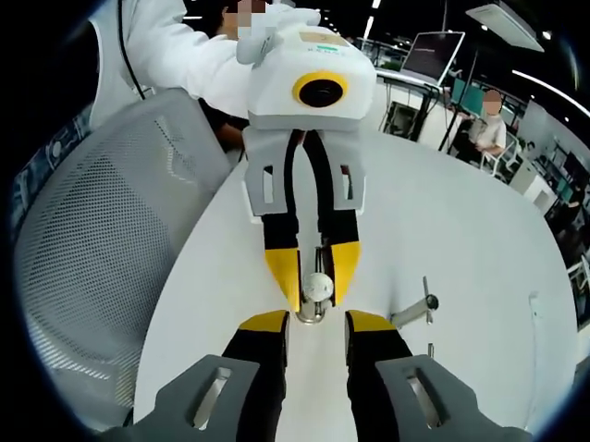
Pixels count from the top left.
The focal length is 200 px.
How far from the camera would you say point (457, 153) is?
A. 0.709 metres
B. 0.344 metres
C. 1.462 metres
Answer:
C.
need distance point (378, 237) to point (368, 153)
A. 0.137 metres
B. 0.211 metres
Answer:
B.
Find the distance between point (378, 237) and the camera.
A. 0.220 metres
B. 0.383 metres
Answer:
A.
Can you tell me which is farther away, point (201, 122) or point (392, 99)?
A. point (392, 99)
B. point (201, 122)
Answer:
A.
What depth would a depth sensor at the camera report for point (374, 158)?
A. 0.169 metres
B. 0.343 metres
Answer:
B.
